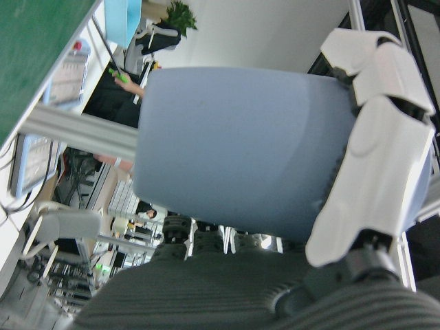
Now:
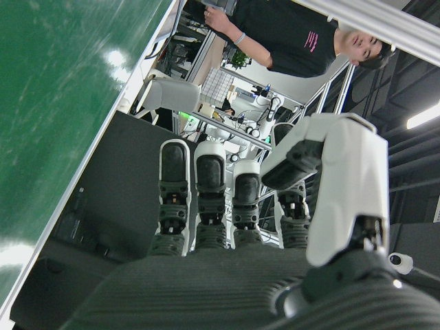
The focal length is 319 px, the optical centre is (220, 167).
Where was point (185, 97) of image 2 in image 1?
[86, 224]
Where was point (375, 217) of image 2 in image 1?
on the gripper
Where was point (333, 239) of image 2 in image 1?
moved
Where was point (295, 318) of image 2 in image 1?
on the gripper
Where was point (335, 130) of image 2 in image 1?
moved
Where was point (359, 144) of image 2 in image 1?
moved
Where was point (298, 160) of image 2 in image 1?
moved
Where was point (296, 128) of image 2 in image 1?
moved
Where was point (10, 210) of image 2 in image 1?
out of view
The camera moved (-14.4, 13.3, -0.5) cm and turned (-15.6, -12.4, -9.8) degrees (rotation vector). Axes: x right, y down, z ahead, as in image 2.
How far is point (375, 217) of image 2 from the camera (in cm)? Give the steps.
In image 1: it moves with the camera, so can't triangulate
Depth by eye ≈ 8.7 cm
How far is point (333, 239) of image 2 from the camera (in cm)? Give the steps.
In image 1: it moved, so can't triangulate
Depth by eye ≈ 8.4 cm
